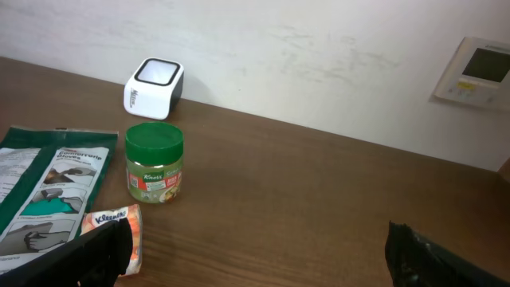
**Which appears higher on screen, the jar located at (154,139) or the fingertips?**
The jar located at (154,139)

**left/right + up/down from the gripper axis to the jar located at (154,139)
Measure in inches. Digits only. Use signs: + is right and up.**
-4.5, -2.0

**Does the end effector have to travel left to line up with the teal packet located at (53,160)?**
Yes

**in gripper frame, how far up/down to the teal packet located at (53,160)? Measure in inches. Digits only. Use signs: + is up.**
-3.5

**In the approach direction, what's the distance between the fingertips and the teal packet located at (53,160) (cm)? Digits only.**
22.1

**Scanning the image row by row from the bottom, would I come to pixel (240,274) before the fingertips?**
Yes

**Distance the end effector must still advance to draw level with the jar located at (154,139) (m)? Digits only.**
0.203

